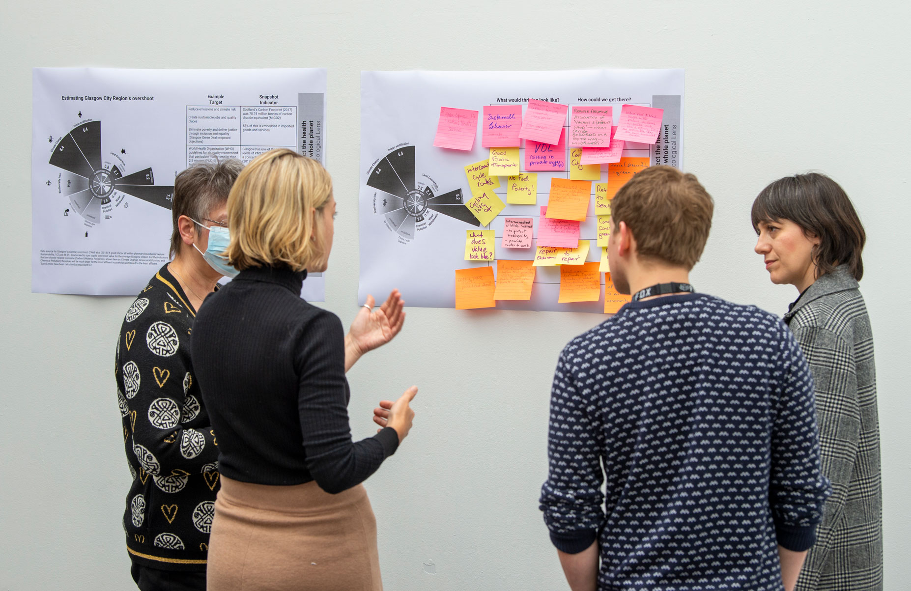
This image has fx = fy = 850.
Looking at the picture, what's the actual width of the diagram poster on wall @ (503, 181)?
2.4 ft
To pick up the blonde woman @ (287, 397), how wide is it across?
1.3 ft
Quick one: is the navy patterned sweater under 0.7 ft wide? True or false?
False
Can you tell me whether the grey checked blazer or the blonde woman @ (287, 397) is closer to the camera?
The blonde woman
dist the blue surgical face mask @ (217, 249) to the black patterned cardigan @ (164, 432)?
1.4 ft
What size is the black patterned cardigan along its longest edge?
2.1 ft
